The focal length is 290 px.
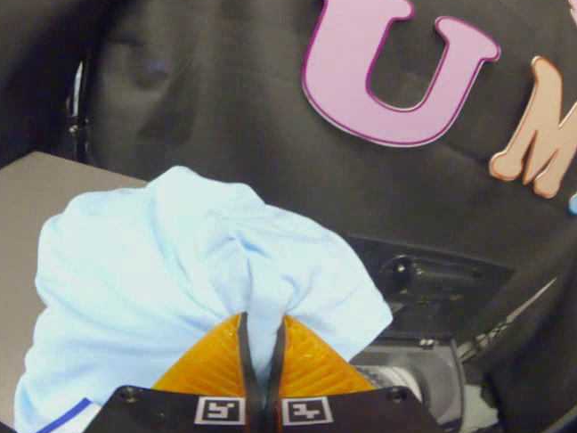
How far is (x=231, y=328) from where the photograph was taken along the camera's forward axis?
12.4 cm

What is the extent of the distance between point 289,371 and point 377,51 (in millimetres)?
469

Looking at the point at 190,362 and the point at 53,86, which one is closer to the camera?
the point at 190,362

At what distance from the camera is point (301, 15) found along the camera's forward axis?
13.45 inches

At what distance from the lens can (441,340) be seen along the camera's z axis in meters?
0.494

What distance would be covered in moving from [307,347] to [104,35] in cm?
56.6

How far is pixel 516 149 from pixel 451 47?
257 millimetres

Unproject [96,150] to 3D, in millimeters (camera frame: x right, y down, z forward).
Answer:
(-369, -144, 462)

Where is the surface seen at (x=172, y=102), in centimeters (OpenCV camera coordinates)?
(-19.4, -22.1, 42.9)

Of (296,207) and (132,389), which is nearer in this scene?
(132,389)

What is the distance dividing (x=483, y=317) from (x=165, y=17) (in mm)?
1340

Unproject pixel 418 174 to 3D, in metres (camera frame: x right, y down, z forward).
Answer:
(0.240, -0.087, 0.497)

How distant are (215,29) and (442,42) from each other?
36.6cm

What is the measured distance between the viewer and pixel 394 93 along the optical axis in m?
0.409

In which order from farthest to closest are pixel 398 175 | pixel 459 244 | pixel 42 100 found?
pixel 459 244 > pixel 398 175 > pixel 42 100

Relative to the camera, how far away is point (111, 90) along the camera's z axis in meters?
0.394

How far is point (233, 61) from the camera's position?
1.295ft

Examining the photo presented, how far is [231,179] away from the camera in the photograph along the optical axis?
52.4cm

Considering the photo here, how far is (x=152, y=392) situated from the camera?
2.65 inches

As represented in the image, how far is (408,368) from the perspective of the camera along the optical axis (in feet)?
1.602

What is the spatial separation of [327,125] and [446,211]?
32.2cm

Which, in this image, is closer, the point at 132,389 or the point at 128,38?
the point at 132,389

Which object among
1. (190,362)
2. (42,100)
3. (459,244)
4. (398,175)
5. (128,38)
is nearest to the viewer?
(190,362)
